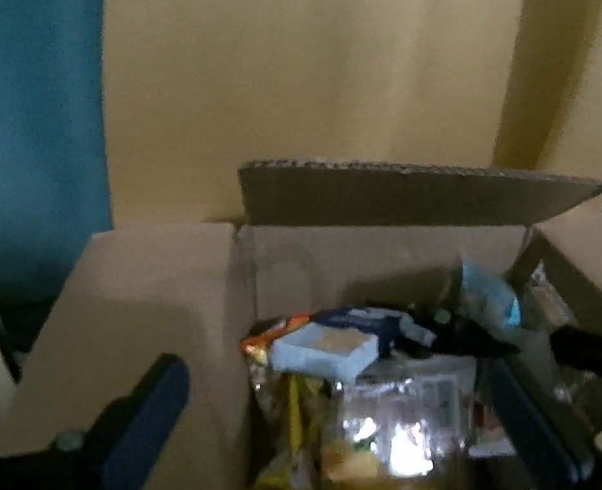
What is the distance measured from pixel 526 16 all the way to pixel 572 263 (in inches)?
8.59

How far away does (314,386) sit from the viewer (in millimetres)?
227

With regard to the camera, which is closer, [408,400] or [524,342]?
[408,400]

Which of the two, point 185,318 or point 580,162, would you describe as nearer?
point 185,318

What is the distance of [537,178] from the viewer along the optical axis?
0.707ft

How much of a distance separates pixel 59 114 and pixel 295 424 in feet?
0.917

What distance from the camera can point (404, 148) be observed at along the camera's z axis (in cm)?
32.0

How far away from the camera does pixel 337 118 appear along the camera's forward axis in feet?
0.840

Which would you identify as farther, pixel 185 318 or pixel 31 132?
pixel 31 132

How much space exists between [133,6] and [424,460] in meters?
0.311

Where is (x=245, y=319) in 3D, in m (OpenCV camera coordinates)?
(-0.040, 0.052, 0.270)

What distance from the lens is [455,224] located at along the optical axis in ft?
1.031

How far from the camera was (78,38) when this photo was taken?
22.8 cm

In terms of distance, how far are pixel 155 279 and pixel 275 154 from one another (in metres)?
0.115

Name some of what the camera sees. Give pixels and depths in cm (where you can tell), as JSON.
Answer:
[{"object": "open cardboard box", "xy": [135, 327], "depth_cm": 19.7}, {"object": "blue-and-white packet", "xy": [333, 347], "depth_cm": 22.9}, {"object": "clear bag", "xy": [403, 417]}]

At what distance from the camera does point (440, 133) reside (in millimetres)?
317

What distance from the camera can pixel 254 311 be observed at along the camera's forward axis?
317 millimetres

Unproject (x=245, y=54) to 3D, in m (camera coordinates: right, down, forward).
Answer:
(-0.035, -0.116, 0.218)
